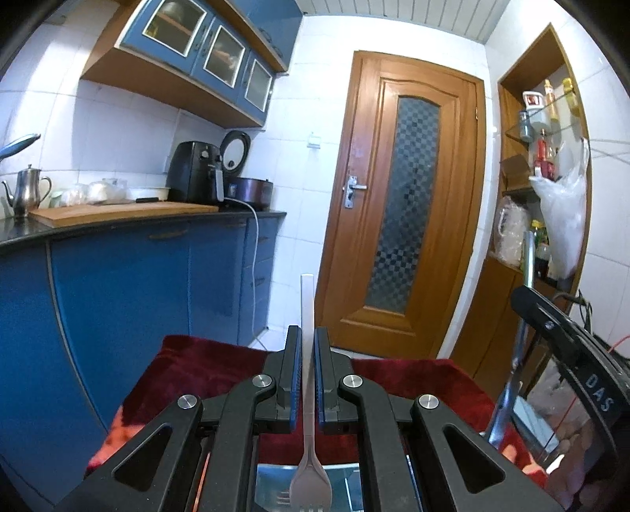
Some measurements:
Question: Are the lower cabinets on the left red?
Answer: No, they're blue.

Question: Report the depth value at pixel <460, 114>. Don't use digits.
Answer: One hundred one centimetres

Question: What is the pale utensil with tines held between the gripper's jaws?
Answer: A fork

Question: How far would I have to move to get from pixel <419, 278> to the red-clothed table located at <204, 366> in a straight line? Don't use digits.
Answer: One hundred twenty-five centimetres

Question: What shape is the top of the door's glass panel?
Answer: Arched

